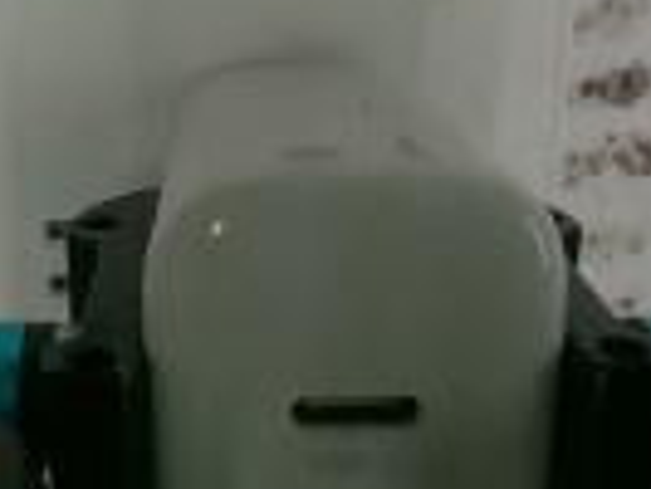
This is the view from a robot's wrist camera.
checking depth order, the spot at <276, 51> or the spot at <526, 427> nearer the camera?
The spot at <526, 427>
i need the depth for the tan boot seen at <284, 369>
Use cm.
Not in frame
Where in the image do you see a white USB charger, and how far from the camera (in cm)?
<359, 457>, 7.8 centimetres
